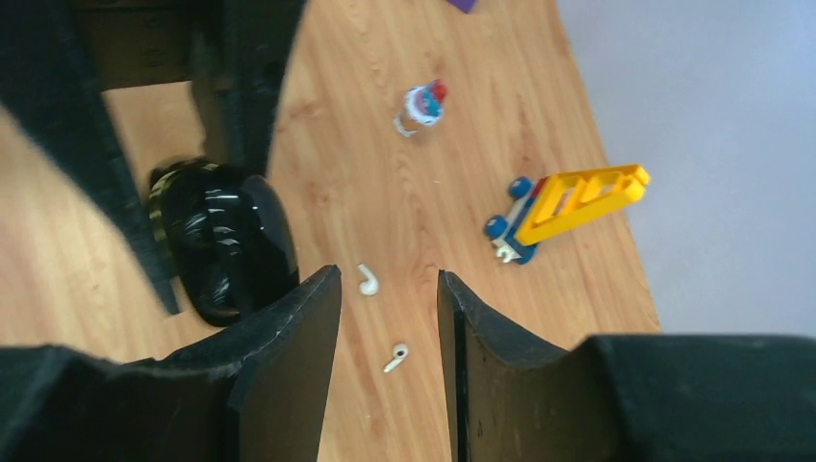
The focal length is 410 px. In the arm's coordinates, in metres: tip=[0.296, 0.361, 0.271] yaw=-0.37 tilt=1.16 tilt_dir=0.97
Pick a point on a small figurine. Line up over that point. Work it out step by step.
Small figurine: pixel (420, 115)
Going straight down, the gripper lands at: (271, 305)
Error right in the image ≈ 0.121 m
Error up in the image ≈ 0.188 m
Image right, in the arm's axes = (cos(yaw), sin(yaw)) = (cos(-0.37), sin(-0.37)) = (0.932, -0.362)
Image up, in the arm's axes = (-sin(yaw), cos(yaw)) = (0.362, 0.932)
Move = error right · image right + error up · image up = 0.121 · (0.932, -0.362) + 0.188 · (0.362, 0.932) = (0.181, 0.131) m
New position = tip + move = (0.296, 0.361) + (0.181, 0.131) = (0.477, 0.492) m
Distance to move = √(0.181² + 0.131²) = 0.223 m
Lined up before moving (within 0.02 m)? 0.223 ≥ 0.02, so no
